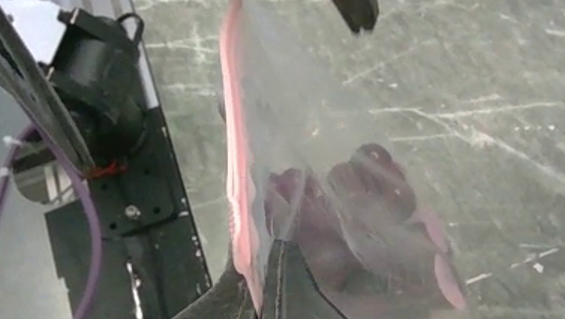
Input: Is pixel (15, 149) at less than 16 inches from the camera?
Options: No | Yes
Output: No
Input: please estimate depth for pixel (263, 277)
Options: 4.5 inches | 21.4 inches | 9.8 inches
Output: 4.5 inches
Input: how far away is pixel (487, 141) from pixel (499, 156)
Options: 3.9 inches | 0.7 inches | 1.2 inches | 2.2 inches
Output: 0.7 inches
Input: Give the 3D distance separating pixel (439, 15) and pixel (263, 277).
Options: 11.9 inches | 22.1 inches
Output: 22.1 inches
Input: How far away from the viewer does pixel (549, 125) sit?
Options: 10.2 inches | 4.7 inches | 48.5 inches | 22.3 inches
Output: 22.3 inches
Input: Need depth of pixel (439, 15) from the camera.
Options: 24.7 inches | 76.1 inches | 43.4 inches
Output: 24.7 inches
